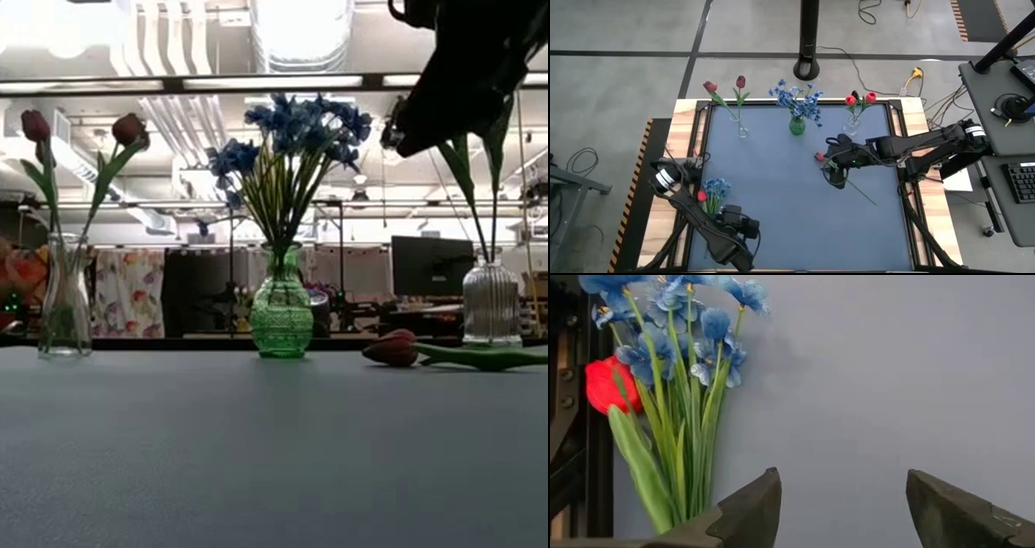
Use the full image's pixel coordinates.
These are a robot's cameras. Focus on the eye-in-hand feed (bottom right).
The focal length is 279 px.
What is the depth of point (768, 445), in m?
0.190
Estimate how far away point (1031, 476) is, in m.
0.162
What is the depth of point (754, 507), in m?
0.073
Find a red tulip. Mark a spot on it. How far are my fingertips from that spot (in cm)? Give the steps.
Where the fingertips would meet: at (845, 480), depth ≈ 11.0 cm
Red tulip: at (608, 383), depth ≈ 18.3 cm
Ahead = object depth − fingertip depth = 18.3 − 11.0 = 7.3 cm
Right of the fingertips ≈ -15.1 cm
Down from the fingertips ≈ -5.1 cm
Straight-line distance = √(ahead² + right² + down²) = √(7.3² + (-15.1)² + (-5.1)²) = 17.5 cm
